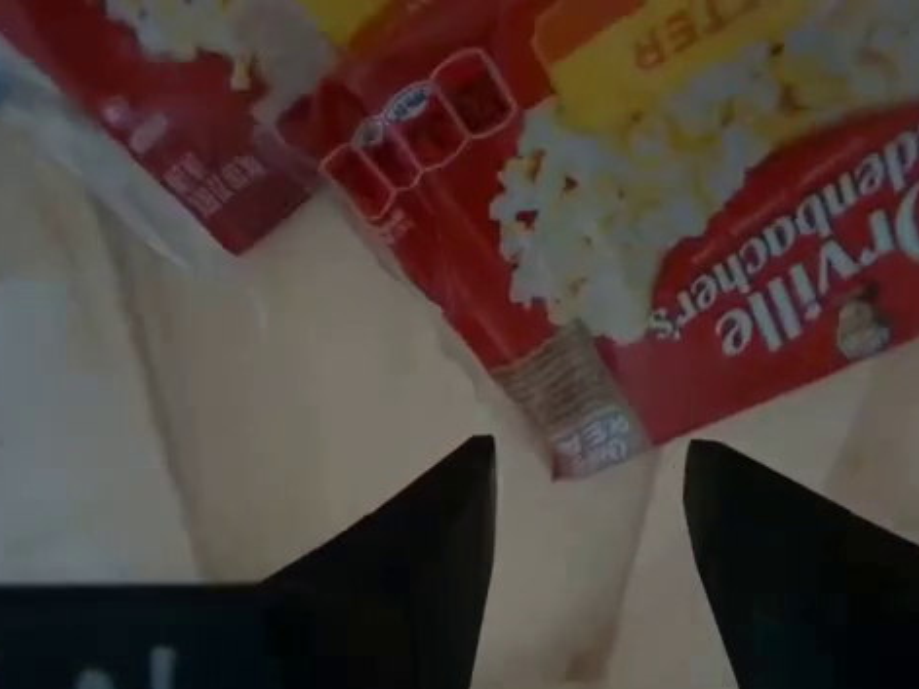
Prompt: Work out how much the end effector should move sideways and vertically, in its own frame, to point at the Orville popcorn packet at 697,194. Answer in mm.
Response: 18 millimeters to the right, then 44 millimeters up

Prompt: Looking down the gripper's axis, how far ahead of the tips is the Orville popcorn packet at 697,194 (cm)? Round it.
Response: 2 centimeters

